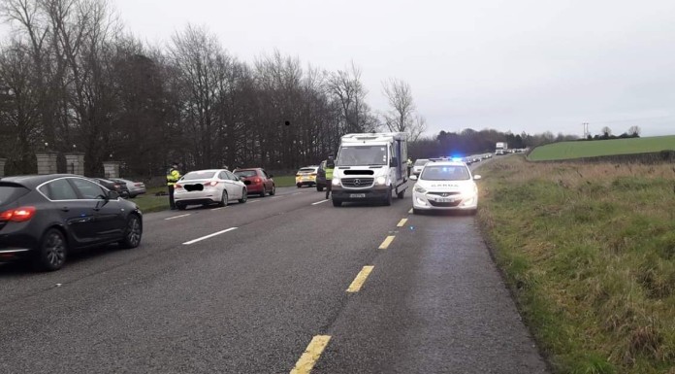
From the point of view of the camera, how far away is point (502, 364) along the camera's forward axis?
3.98 meters

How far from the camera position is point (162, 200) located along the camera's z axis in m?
24.5

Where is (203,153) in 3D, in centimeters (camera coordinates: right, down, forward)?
(-1476, -362, 5719)

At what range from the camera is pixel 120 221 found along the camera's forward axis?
9648 millimetres

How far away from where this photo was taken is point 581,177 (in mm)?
21328

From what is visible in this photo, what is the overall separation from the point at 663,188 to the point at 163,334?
1396 cm

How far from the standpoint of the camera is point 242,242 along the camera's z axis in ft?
33.9

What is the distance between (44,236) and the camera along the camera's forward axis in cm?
759

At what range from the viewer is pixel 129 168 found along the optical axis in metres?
43.9

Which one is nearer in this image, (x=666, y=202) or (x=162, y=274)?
(x=162, y=274)

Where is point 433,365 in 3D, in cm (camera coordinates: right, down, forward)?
(73, 136, 397)

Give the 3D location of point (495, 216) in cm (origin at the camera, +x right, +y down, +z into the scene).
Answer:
(412, 76, 1359)

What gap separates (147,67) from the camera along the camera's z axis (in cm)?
4853

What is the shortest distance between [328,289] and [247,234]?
5.42m

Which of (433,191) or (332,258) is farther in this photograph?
(433,191)

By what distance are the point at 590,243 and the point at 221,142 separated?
5361 centimetres

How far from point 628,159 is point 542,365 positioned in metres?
46.7

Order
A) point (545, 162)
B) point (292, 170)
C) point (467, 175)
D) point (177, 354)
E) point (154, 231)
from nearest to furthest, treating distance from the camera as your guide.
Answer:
point (177, 354)
point (154, 231)
point (467, 175)
point (545, 162)
point (292, 170)

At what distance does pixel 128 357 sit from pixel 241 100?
57561 mm

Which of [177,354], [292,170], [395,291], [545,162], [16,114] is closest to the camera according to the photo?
[177,354]

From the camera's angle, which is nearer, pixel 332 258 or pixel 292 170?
pixel 332 258

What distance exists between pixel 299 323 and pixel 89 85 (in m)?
41.9

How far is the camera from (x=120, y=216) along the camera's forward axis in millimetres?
9680
